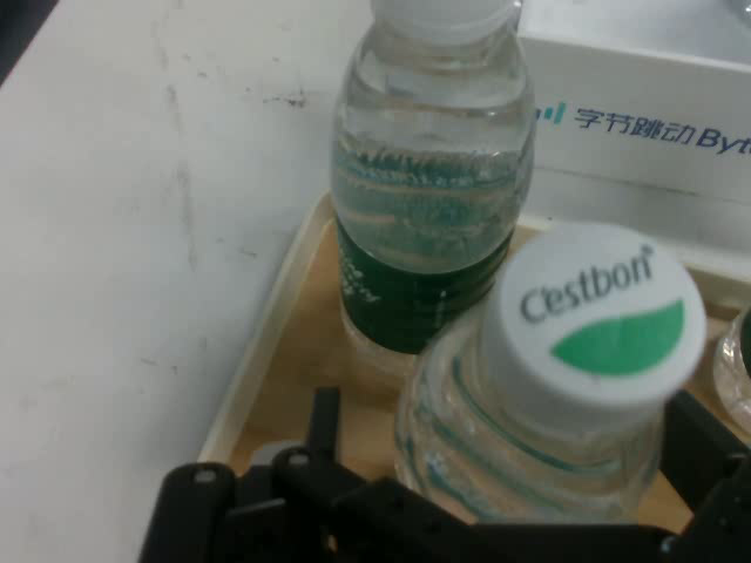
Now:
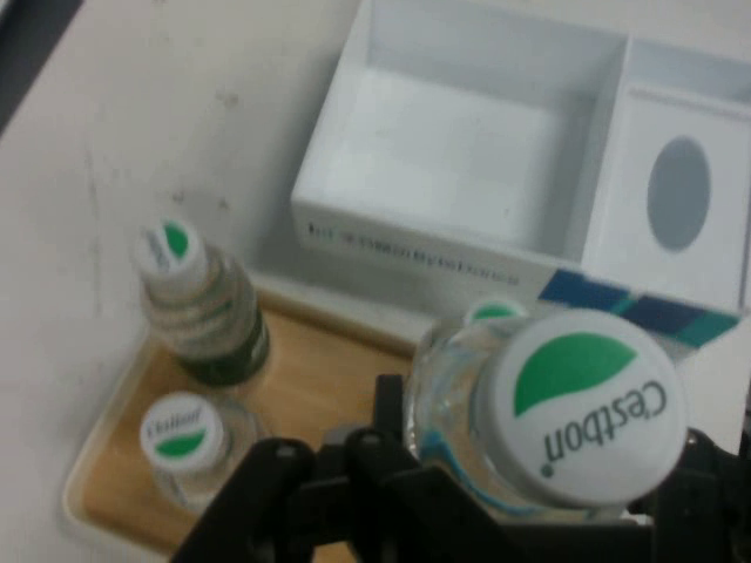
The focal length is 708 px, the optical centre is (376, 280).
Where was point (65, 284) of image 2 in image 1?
[138, 226]
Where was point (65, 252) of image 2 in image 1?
[135, 182]
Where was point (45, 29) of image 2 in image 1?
out of view
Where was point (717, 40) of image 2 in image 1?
out of view
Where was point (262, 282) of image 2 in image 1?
hidden
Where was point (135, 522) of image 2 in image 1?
out of view
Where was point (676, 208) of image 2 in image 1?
out of view
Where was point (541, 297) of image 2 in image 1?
out of view
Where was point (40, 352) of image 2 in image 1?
[106, 327]
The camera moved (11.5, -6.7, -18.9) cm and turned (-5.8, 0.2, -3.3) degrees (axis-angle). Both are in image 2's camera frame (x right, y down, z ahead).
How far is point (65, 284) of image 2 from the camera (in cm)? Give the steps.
In image 1: (138, 226)
Lens distortion: small
Without the rotation = (138, 226) rotated by (5.8, -0.2, 3.3) degrees = (138, 139)
Disparity in y = 139 - 284 = -145 px
Pixels from centre = 139 - 280 = -141 px
Depth = (focal length · move down - pixels from centre · move ahead) / disparity = (708 · (-6.7) - (-141) · (-18.9)) / (-145) = (-4743.6 - 2664.9) / (-145) = -7408.5 / (-145) = 51.1 cm
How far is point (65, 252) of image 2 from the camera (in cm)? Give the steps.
In image 1: (135, 182)
Lens distortion: small
Without the rotation = (135, 182) rotated by (5.8, -0.2, 3.3) degrees = (136, 93)
Disparity in y = 93 - 252 = -159 px
Pixels from centre = 93 - 280 = -187 px
Depth = (focal length · move down - pixels from centre · move ahead) / disparity = (708 · (-6.7) - (-187) · (-18.9)) / (-159) = (-4743.6 - 3534.3) / (-159) = -8277.9 / (-159) = 52.1 cm
